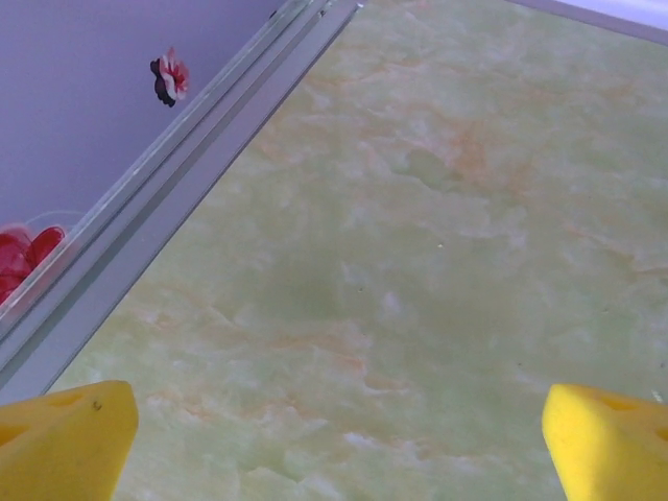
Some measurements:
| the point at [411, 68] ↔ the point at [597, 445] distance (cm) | 30 |
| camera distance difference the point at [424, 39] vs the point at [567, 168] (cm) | 6 |
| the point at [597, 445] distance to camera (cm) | 8 |
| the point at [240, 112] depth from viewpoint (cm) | 32 |
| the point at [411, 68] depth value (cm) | 32 |
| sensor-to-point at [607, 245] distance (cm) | 24 |
